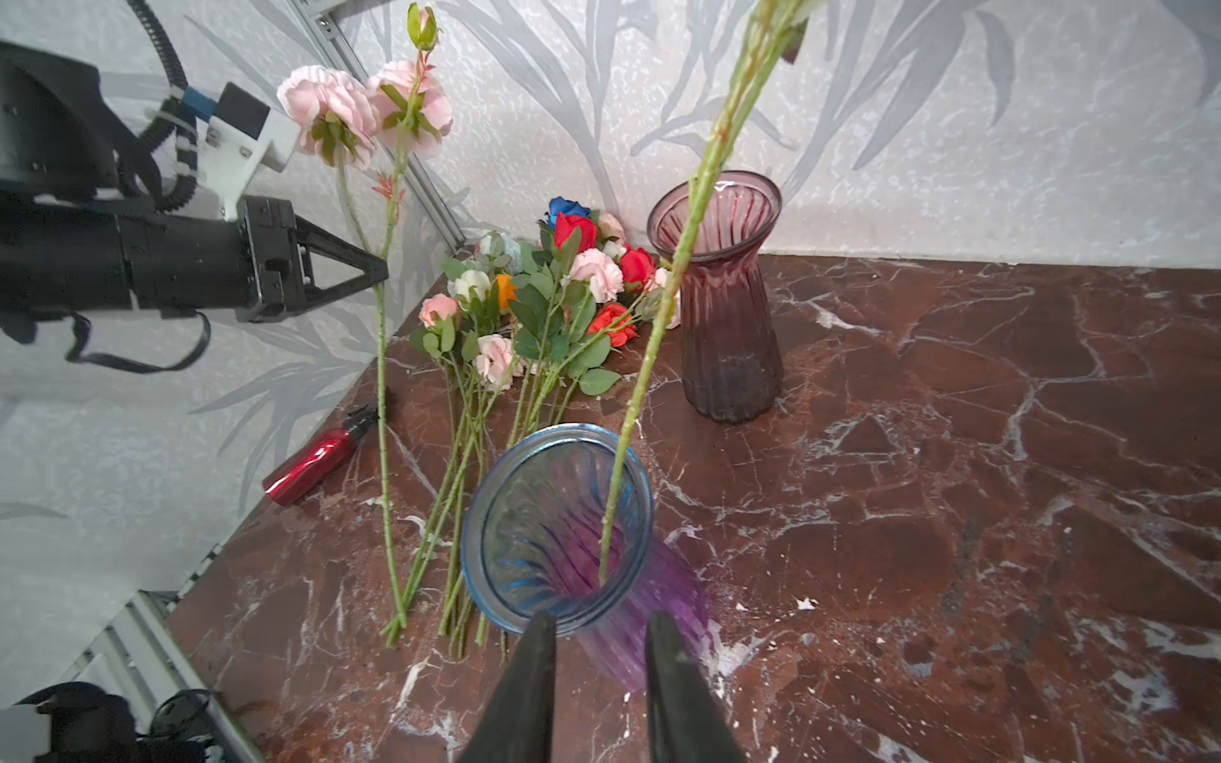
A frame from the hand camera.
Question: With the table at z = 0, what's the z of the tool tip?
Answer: I'd estimate 31.0 cm.

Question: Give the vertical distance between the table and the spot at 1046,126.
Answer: It's 11.8 cm up.

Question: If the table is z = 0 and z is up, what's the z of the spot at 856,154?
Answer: Its height is 10.2 cm.

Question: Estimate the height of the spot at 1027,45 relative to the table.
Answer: It's 18.3 cm up.

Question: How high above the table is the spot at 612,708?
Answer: Its height is 0.0 cm.

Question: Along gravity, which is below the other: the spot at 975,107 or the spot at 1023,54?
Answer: The spot at 975,107 is lower.

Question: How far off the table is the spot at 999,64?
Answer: Its height is 17.2 cm.

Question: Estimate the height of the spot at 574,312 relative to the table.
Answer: It's 5.8 cm up.

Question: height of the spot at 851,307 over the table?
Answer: It's 0.0 cm up.

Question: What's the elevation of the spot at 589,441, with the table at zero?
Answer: Its height is 21.5 cm.

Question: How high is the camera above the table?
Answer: The camera is at 41.0 cm.

